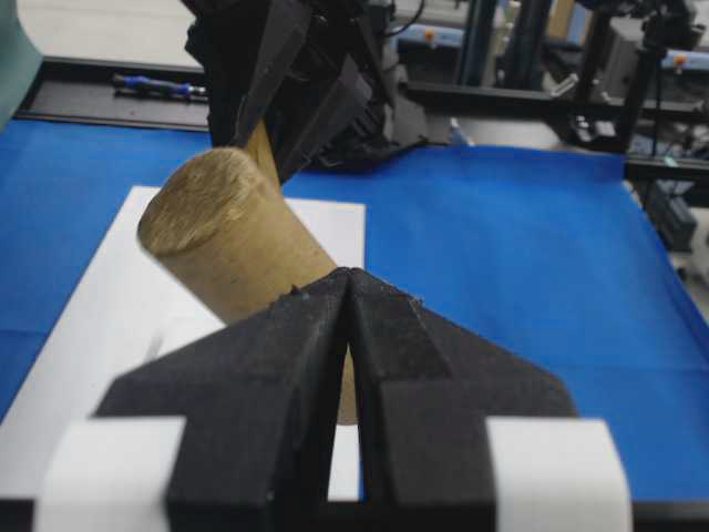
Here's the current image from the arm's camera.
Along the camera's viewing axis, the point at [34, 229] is 615 mm out.
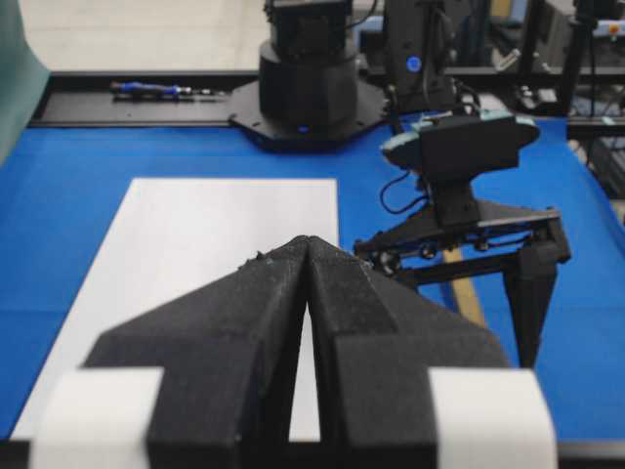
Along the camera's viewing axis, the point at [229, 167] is 712 mm out.
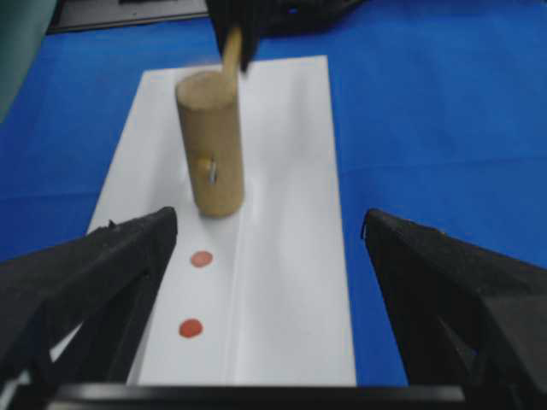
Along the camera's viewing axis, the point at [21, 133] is 610 mm out.
